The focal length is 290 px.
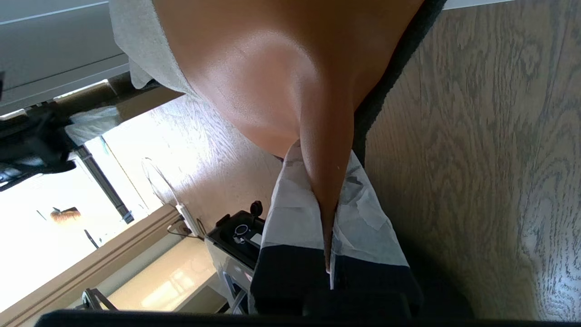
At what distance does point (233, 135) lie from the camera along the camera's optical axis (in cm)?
86.6

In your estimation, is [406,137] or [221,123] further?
[221,123]

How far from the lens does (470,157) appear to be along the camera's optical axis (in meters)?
0.391

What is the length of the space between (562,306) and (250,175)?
0.720 m

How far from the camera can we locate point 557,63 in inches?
11.16

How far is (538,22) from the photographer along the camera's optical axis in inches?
10.97

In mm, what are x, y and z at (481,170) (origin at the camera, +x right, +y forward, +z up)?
(255, 390, -8)

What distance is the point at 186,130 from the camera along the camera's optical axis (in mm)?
1110

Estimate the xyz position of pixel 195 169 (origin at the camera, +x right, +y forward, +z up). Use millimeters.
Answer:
(-400, 1227, -21)

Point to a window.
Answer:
(40, 245)

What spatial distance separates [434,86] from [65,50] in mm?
556

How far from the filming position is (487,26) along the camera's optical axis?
1.009 ft

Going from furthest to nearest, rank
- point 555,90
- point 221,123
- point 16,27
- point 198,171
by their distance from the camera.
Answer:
point 198,171 → point 221,123 → point 16,27 → point 555,90

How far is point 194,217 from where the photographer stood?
1587 millimetres

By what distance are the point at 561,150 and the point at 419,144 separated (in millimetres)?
158

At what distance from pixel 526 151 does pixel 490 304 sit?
30.2 cm

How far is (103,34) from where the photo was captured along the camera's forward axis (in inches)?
19.46

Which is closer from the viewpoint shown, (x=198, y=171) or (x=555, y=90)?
(x=555, y=90)
